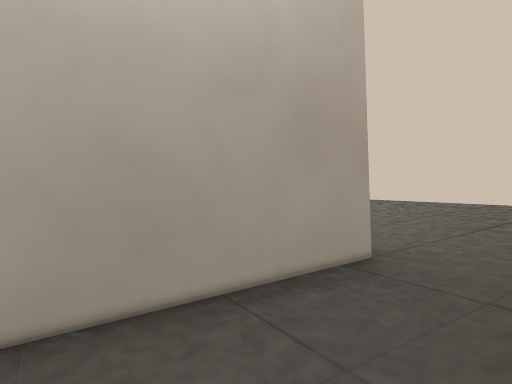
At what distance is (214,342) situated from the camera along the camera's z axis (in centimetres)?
66.4

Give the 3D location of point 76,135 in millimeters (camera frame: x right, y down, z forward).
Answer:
(-386, -122, 742)

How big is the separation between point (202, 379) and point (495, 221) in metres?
1.947

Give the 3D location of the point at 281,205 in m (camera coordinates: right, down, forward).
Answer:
(0.076, 0.040, 1.031)

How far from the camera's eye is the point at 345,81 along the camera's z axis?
116.3 cm

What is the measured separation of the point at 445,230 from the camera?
5.578 feet

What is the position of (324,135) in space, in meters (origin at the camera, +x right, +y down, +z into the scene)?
(0.222, -0.183, 1.117)

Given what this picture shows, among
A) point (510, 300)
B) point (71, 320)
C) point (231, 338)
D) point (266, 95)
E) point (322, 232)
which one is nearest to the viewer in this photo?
point (231, 338)

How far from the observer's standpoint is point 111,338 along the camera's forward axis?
2.303 ft

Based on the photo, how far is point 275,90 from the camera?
39.89 inches

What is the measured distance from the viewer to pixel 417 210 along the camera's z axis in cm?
253.9

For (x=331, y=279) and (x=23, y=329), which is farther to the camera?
(x=331, y=279)

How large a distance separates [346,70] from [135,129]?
73.6cm

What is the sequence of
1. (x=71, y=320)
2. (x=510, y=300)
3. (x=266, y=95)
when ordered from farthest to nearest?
(x=266, y=95) > (x=510, y=300) > (x=71, y=320)

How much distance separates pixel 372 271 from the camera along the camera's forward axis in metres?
1.076

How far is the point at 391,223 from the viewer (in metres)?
1.997

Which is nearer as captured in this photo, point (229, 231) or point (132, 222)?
point (132, 222)

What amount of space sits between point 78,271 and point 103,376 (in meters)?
0.262

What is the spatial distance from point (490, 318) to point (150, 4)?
1.023 m

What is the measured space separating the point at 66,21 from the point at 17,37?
0.101m

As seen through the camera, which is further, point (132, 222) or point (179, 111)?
point (179, 111)

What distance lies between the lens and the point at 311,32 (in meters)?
1.081

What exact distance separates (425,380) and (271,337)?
27.3 cm
